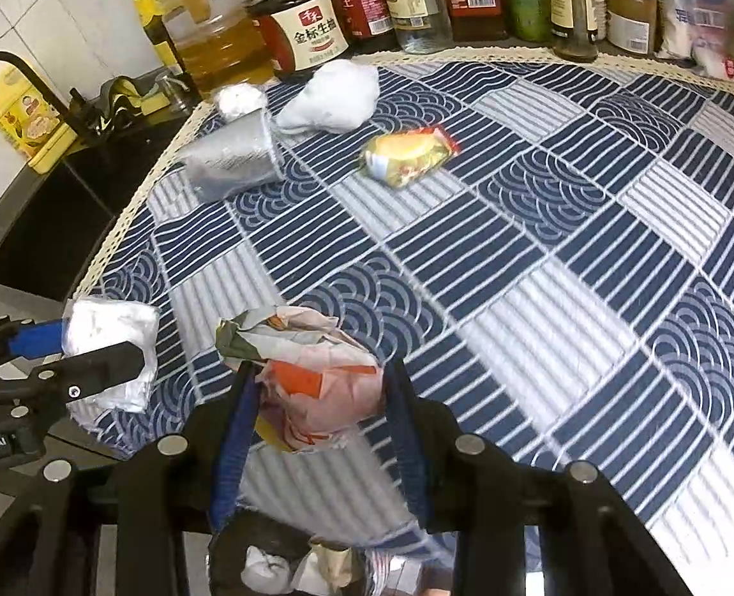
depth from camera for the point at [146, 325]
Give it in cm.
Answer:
around 16.6 cm
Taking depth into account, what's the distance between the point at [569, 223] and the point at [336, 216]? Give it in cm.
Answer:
around 16.0 cm
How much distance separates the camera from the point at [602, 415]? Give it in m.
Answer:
around 0.163 m
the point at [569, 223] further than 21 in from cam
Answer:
no
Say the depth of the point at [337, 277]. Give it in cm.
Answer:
around 24.5 cm
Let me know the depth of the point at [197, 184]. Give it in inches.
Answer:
around 11.4 in
